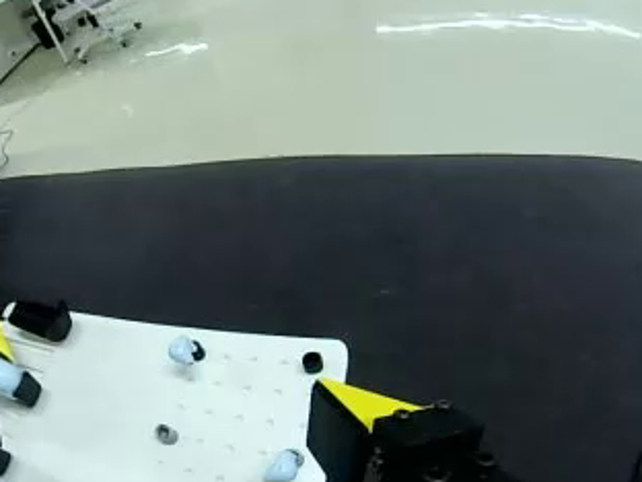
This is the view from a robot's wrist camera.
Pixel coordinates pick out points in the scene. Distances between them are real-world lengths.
A straight line from the spot at column 85, row 456 to the spot at column 387, row 295 would be nine inches long.
Looking through the camera, the spot at column 348, row 419 is about four inches away.
When the spot at column 387, row 295 and the spot at column 120, row 134 are compared by distance to the camera, the closer is the spot at column 387, row 295.
